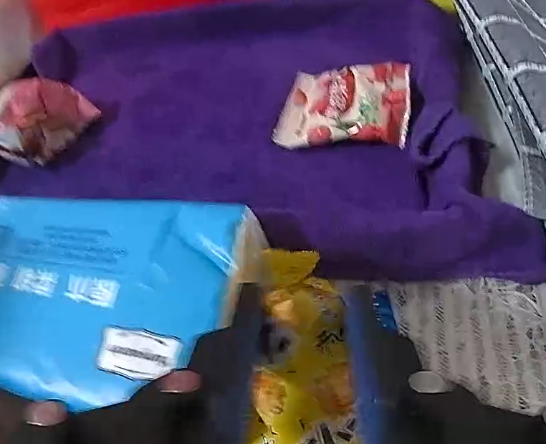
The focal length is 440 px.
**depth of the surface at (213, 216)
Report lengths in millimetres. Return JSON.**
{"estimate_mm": 155}

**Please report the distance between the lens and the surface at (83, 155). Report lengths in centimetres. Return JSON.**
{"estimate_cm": 27.7}

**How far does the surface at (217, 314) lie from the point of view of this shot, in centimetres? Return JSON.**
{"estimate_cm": 13.5}

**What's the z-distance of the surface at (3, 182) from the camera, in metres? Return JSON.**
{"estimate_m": 0.277}

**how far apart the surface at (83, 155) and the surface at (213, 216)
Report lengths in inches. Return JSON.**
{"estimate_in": 6.6}

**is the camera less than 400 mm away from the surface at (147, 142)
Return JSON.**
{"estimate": true}

